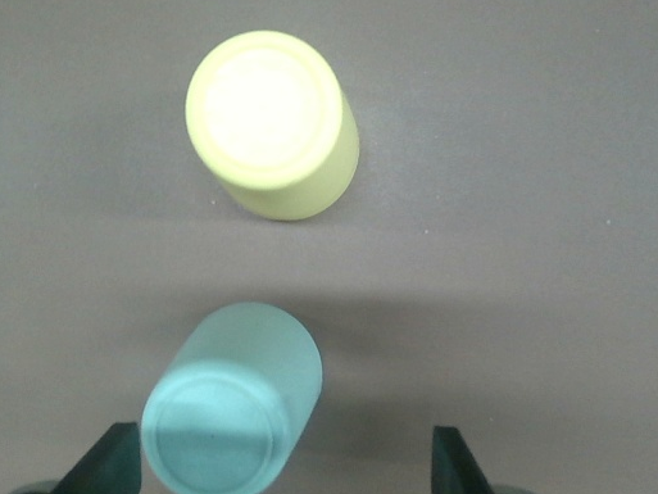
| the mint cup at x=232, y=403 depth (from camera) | 0.17 m |
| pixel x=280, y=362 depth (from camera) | 0.20 m |
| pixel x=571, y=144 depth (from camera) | 0.25 m |
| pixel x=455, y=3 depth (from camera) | 0.25 m |
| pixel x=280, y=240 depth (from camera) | 0.26 m |
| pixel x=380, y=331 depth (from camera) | 0.26 m |
